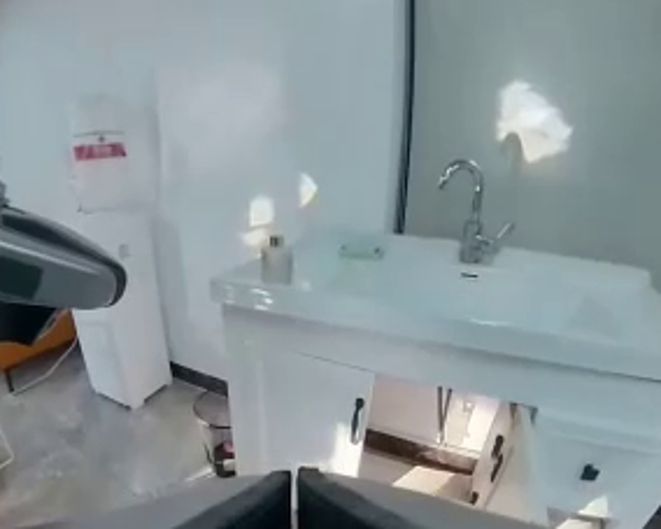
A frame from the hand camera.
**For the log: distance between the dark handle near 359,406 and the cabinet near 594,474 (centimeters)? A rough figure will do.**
44cm.

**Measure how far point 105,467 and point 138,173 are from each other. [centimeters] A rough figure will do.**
114cm.

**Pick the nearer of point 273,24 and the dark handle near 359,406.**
The dark handle near 359,406.

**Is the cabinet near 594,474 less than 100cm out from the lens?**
Yes.

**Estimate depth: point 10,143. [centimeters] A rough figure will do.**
167cm.

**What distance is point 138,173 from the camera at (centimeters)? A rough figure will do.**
130cm.

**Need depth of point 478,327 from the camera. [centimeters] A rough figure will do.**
50cm.

